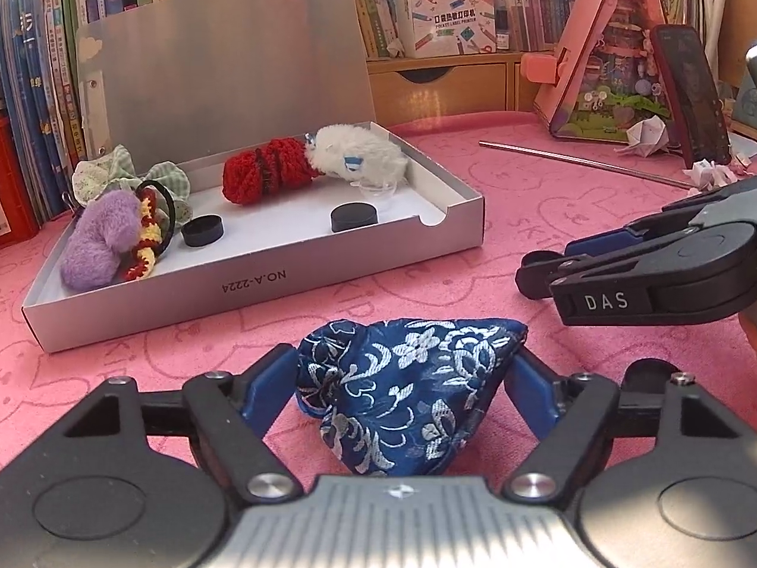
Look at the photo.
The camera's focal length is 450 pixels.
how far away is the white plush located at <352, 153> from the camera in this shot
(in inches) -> Roughly 13.7 inches.
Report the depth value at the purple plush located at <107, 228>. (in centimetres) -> Roughly 25.8 centimetres.
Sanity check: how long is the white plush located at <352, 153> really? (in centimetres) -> Roughly 8.6 centimetres.
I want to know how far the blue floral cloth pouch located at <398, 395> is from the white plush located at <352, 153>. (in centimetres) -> Roughly 25.6 centimetres.
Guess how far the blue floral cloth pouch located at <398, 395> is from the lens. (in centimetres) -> Roughly 12.7 centimetres.
